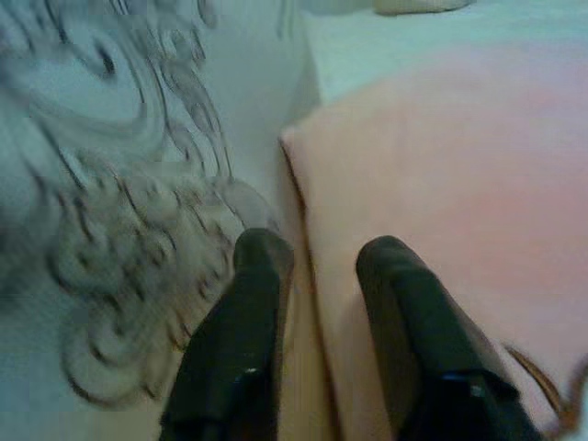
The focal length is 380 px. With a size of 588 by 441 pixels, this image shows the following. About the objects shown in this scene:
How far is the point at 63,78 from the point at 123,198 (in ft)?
0.11

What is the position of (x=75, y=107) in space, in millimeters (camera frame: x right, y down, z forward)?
(-57, -29, 96)

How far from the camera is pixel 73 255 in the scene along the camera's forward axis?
0.08m

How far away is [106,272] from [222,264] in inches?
1.84

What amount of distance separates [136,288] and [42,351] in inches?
0.95

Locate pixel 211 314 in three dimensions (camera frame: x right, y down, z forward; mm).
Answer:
(-17, 18, 74)

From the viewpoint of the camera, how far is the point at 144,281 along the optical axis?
0.10m

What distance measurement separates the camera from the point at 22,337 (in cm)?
7.2

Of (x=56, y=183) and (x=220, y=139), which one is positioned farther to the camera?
(x=220, y=139)

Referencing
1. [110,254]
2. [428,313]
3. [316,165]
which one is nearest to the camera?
[428,313]

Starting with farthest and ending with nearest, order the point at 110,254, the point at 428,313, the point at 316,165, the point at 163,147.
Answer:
the point at 316,165 → the point at 163,147 → the point at 110,254 → the point at 428,313

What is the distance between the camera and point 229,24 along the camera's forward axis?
0.728 feet

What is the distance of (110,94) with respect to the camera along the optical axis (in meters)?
0.11

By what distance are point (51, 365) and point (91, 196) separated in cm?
3.8

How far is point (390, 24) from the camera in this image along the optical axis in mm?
897

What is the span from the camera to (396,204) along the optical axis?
167mm

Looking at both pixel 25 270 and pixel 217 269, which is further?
pixel 217 269

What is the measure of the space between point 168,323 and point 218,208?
5.5 cm

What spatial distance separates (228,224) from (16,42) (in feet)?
0.27

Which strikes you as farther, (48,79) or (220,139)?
(220,139)

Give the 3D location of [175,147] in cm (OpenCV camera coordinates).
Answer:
(-4.2, -2.6, 13.1)

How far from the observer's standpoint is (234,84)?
20.3 centimetres

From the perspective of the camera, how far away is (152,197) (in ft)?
0.36
